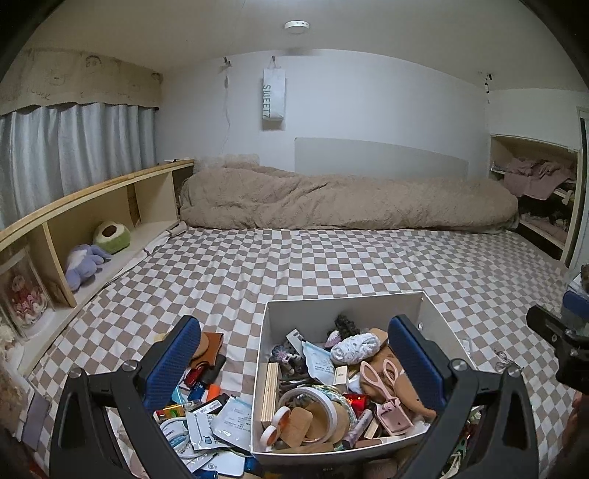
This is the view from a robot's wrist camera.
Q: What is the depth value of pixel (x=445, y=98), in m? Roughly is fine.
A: approximately 0.93 m
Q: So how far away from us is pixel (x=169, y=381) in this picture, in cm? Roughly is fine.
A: approximately 7 cm
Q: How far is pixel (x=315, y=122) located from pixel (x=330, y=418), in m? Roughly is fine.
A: approximately 1.26 m
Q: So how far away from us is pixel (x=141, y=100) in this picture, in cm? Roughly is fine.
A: approximately 83 cm
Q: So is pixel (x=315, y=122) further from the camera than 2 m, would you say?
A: no
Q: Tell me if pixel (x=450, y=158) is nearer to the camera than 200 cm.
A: yes
